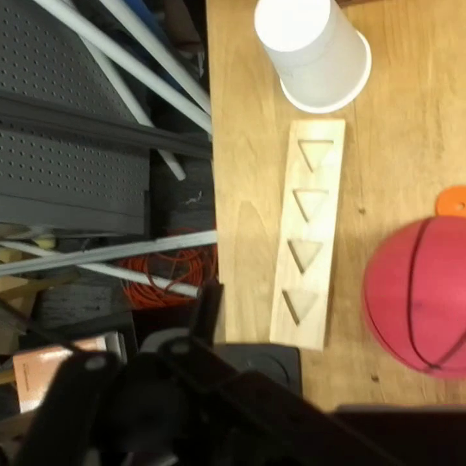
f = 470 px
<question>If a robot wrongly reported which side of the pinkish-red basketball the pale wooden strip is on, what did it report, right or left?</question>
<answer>right</answer>
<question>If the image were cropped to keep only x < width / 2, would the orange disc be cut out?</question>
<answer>yes</answer>
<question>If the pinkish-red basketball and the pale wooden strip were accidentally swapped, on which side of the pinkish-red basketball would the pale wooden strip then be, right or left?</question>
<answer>right</answer>
